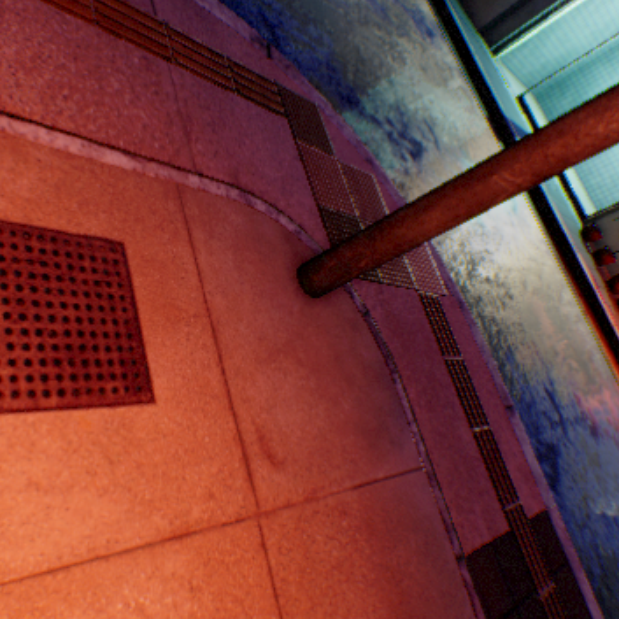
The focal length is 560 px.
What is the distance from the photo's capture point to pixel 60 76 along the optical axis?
2.23 meters

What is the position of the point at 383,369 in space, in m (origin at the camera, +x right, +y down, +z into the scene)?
(0.39, 0.34, 3.40)

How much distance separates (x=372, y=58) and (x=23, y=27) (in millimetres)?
5261

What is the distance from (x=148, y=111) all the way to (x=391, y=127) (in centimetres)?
405

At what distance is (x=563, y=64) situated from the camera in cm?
1444

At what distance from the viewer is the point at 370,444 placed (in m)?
2.97

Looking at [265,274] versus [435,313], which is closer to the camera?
[265,274]

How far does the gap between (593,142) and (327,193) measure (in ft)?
5.65

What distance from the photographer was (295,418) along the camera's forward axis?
8.46ft

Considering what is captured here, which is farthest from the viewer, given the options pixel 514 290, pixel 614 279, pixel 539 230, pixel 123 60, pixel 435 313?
pixel 614 279

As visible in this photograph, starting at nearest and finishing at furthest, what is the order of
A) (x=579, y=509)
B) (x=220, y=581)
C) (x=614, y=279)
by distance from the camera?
1. (x=220, y=581)
2. (x=579, y=509)
3. (x=614, y=279)

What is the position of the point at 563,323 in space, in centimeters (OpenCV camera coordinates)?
(328, 16, 822)

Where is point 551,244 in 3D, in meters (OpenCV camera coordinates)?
(3.78, -1.08, 9.87)

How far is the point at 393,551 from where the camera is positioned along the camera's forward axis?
9.05ft

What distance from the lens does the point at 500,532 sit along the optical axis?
3.70 metres

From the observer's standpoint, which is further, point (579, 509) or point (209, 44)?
point (579, 509)

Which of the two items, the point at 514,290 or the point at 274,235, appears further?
the point at 514,290

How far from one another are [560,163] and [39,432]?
2178 mm

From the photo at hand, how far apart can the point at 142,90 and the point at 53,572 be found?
2.16m

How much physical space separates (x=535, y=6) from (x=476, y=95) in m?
3.43

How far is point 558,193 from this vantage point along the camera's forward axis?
1142cm

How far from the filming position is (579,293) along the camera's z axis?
9.77m

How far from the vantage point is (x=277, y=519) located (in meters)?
2.24
